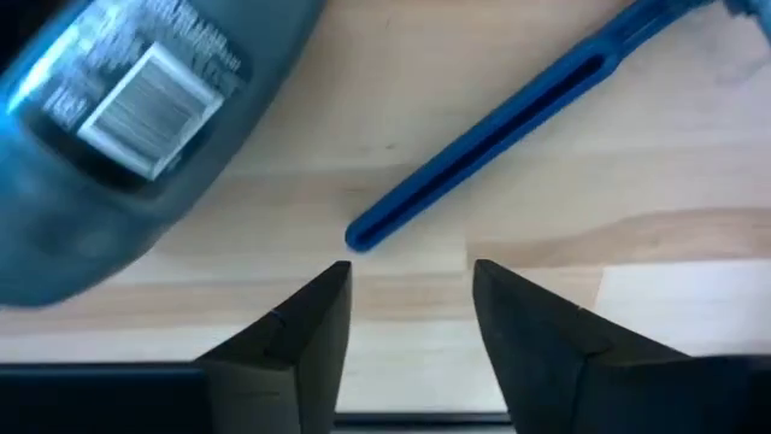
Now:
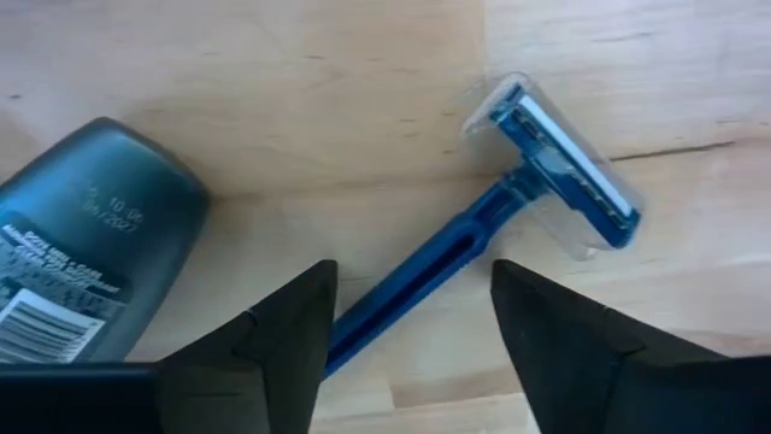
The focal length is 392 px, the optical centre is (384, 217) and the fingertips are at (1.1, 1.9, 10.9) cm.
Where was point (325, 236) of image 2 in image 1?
[431, 63]
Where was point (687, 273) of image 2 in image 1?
out of view
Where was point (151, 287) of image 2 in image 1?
[269, 68]
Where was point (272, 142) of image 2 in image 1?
out of view
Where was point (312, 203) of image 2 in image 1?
[425, 18]
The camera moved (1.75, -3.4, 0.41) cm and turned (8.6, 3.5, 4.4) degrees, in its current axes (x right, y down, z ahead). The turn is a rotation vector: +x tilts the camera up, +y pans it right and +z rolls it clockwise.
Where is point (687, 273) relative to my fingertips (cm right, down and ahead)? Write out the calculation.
Match in image 1: out of view, so can't triangulate
Estimated depth ≈ 11.9 cm
Right of the camera = (x − centre x) × depth / focal length = (687 − 384) × 11.9 / 392 = 9.2 cm
Down from the camera = (y − centre y) × depth / focal length = (273 − 217) × 11.9 / 392 = 1.7 cm
From the fingertips = (right, down, depth) − fingertips = (9.2, 1.7, 11.9) − (1.1, 1.9, 10.9) = (8.1, -0.2, 1.0) cm
Between the fingers? no
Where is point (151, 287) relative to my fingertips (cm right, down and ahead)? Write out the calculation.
Match in image 1: (269, 68)
Lens distortion: small
Corrected for the turn = (269, 68) rotated by (-8.6, -3.5, -4.4) degrees = (239, 140)
Disparity in y = 140 − 287 = -147 px
Pixels from centre = 140 − 217 = -77 px
Depth = (focal length × move down − pixels from centre × move ahead) / disparity = (392 × (-3.4) − (-77) × 0.41) / (-147) = (-1332.8 − (-31.57)) / (-147) = -1301.23 / (-147) = 8.9 cm
Right of the camera = (x − centre x) × depth / focal length = (151 − 384) × 8.9 / 392 = -5.3 cm
Down from the camera = (y − centre y) × depth / focal length = (287 − 217) × 8.9 / 392 = 1.6 cm
From the fingertips = (right, down, depth) − fingertips = (-5.3, 1.6, 8.9) − (1.1, 1.9, 10.9) = (-6.4, -0.3, -2.0) cm
Between the fingers? no
